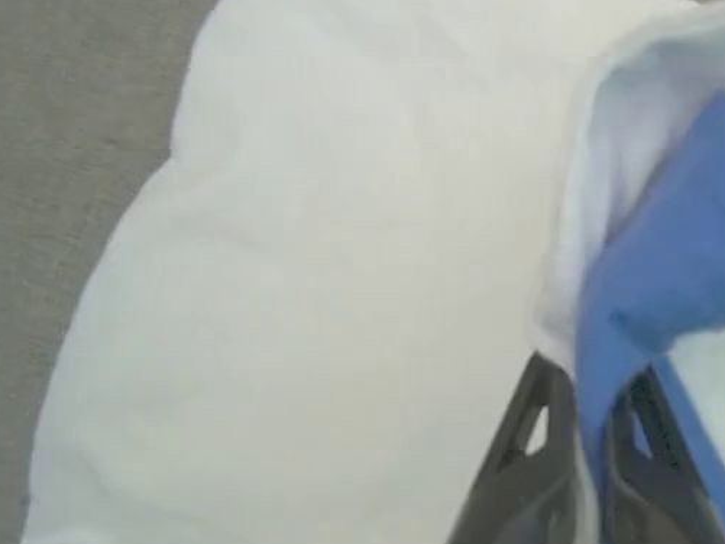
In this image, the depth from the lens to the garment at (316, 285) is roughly 210 millimetres.
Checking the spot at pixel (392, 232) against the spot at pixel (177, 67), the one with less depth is the spot at pixel (392, 232).
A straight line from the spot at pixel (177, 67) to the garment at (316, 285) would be 95 millimetres long.
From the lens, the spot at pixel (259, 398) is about 208 millimetres away.
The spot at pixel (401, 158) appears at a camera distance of 211 millimetres.
